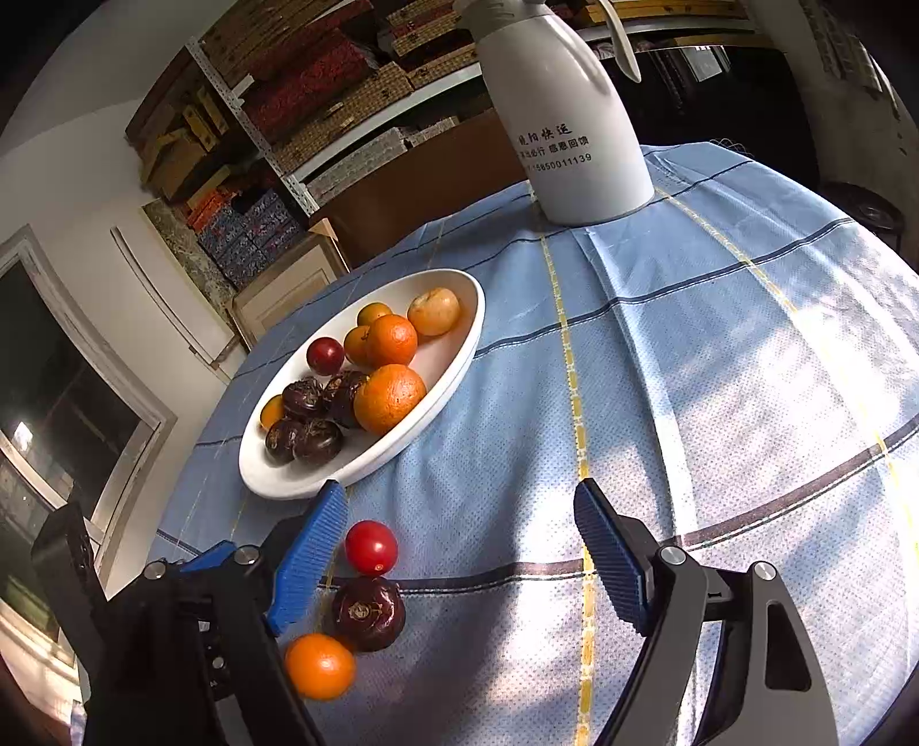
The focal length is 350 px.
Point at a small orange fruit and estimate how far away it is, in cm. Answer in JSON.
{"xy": [394, 389], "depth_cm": 20.0}
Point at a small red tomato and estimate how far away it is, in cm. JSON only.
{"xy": [371, 547], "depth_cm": 16.0}
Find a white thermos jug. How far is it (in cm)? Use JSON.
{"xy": [556, 102], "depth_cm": 23.9}
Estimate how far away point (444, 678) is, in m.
0.12
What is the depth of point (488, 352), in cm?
25.4
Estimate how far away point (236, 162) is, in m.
1.13
